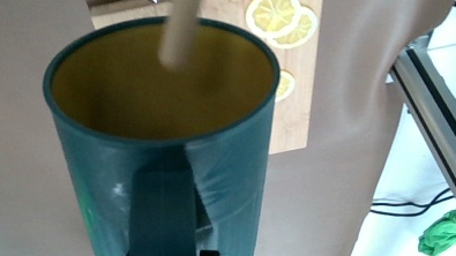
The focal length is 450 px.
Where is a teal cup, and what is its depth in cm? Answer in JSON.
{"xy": [165, 147], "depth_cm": 12.9}
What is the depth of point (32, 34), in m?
0.466
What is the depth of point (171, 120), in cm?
20.1
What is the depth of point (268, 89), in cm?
14.9
